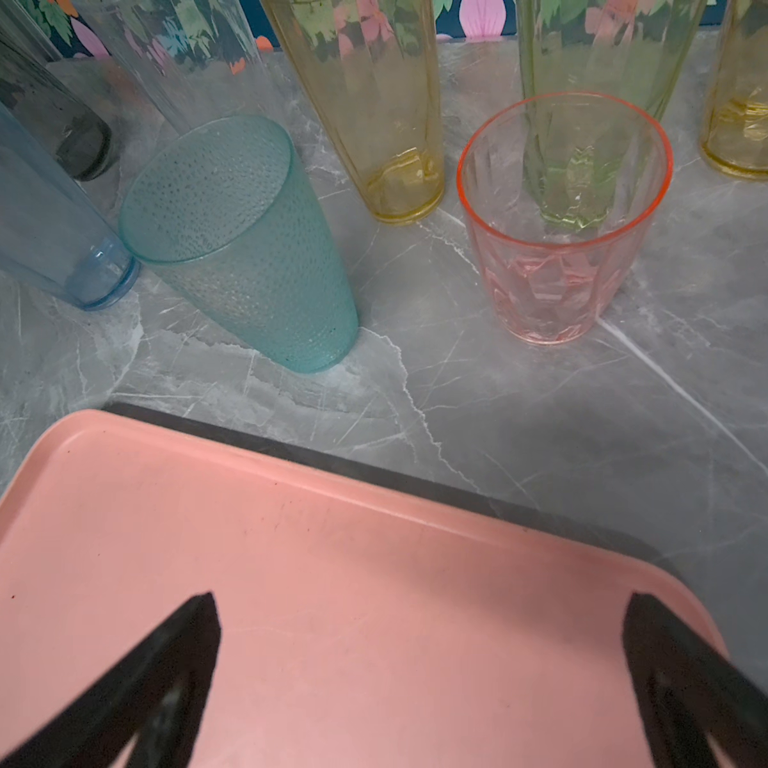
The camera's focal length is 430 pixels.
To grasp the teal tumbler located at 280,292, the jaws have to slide left.
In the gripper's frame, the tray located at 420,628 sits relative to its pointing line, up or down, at 9.7 cm down.
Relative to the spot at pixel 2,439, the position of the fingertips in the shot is lower.
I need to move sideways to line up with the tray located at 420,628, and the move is 0.4 cm right.
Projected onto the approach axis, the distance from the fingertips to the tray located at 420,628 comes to 6.4 cm.
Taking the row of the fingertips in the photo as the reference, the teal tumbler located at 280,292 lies above it.
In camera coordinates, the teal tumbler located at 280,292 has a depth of 19.2 cm.
